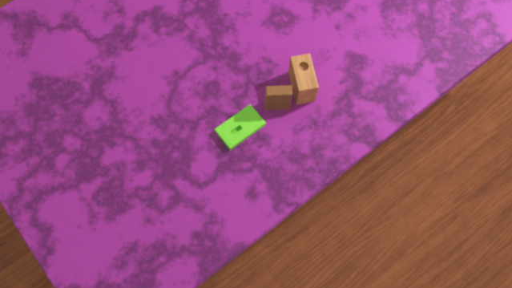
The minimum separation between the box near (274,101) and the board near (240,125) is 1.5 centimetres.
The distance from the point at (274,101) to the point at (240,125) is 6.5 centimetres.
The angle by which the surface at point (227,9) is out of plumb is 90 deg.
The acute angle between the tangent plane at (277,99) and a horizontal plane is 89 deg.
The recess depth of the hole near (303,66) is 0.7 centimetres.
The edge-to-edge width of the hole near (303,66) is 1.6 centimetres.
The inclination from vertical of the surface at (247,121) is 90 deg.
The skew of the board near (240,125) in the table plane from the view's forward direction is 51 deg.
